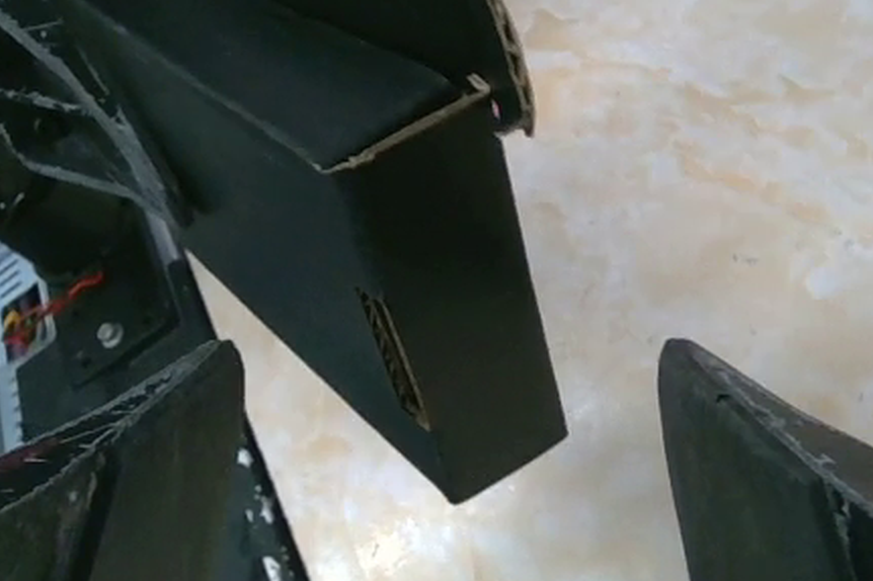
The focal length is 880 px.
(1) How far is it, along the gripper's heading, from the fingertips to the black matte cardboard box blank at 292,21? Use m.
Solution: Around 0.048 m.
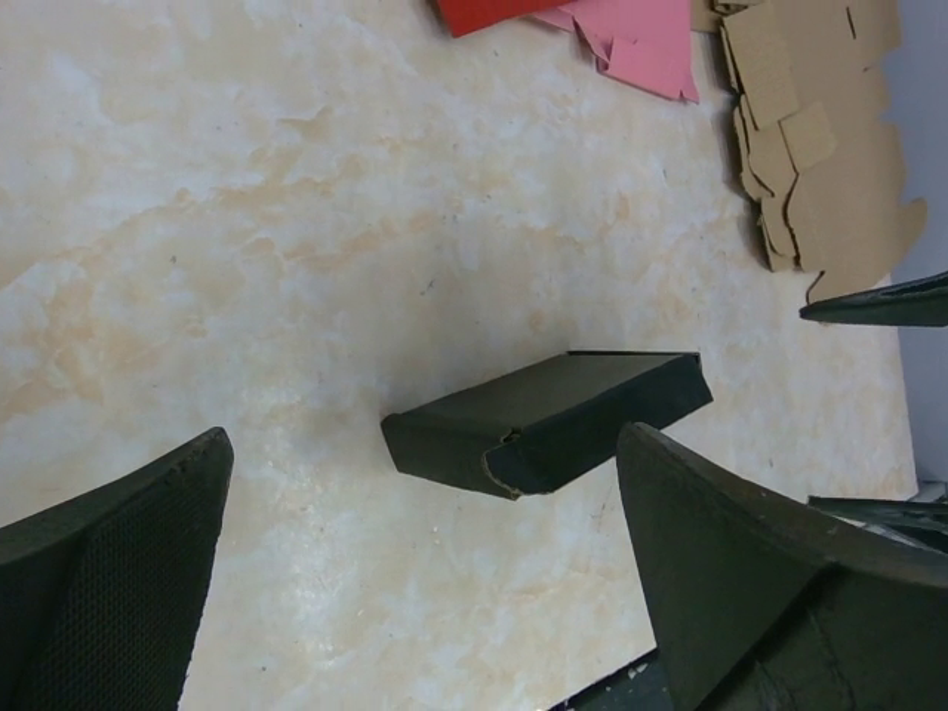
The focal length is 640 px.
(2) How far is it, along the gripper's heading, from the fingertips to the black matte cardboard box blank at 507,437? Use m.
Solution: Around 0.046 m.
